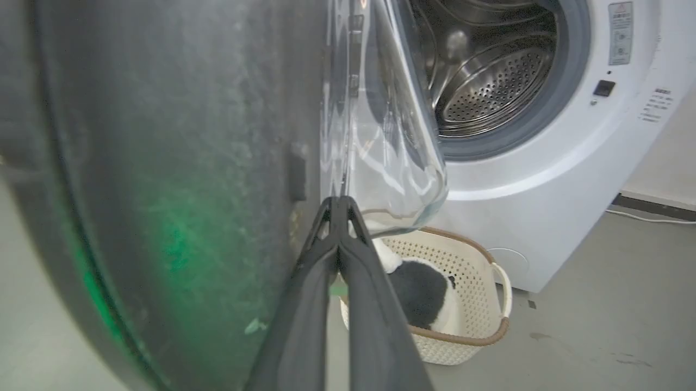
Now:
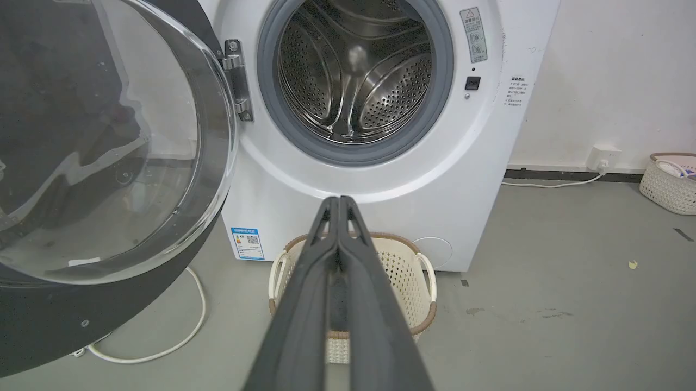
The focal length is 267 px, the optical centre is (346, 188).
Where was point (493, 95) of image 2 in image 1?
[626, 106]
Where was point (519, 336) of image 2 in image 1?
[587, 375]
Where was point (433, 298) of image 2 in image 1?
[505, 314]
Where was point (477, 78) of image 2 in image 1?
[611, 83]
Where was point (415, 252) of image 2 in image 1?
[490, 261]
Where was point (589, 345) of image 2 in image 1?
out of view
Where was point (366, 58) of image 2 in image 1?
[466, 46]
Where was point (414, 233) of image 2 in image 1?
[490, 241]
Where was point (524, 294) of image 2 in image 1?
[599, 332]
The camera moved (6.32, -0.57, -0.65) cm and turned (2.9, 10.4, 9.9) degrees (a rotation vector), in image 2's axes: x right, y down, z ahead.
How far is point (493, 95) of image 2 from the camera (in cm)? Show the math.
Same point in image 1: (626, 106)
Lens distortion: too large to triangulate
Depth by eye ≈ 45.0 cm
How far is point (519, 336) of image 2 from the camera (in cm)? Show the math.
Same point in image 1: (587, 375)
Lens distortion: too large to triangulate
Depth by eye ≈ 56.4 cm
